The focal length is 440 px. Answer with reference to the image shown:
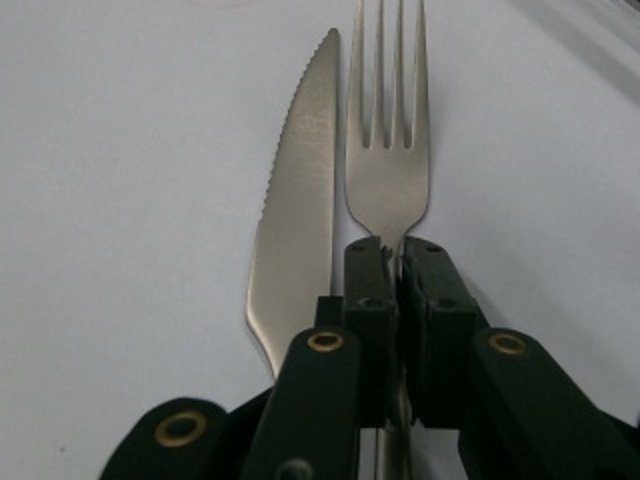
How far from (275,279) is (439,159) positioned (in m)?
0.056

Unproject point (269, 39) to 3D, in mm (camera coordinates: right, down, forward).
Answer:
(-16, -64, 140)

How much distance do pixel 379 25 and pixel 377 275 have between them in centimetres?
7.5

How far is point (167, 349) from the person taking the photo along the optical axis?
0.358 ft

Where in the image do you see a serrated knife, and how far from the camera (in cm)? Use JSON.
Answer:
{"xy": [299, 201], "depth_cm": 11.8}

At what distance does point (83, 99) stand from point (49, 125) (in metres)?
0.013

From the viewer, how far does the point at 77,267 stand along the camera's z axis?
0.391 ft

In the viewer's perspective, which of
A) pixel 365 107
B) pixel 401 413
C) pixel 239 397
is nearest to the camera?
pixel 401 413

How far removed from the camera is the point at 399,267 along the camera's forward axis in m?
0.091

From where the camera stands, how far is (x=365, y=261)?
0.086 metres

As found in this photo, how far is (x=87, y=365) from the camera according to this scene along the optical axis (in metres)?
0.110

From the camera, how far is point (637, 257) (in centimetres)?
10.5

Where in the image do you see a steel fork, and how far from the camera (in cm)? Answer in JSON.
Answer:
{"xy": [385, 151], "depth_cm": 12.1}

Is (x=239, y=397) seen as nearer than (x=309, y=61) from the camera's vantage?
Yes

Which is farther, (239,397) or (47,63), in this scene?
(47,63)

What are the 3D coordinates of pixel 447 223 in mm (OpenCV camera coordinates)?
(34, -4, 113)

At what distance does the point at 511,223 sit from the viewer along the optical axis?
0.111m

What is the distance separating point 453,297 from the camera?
7.3cm

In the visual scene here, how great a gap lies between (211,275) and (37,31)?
0.108 m
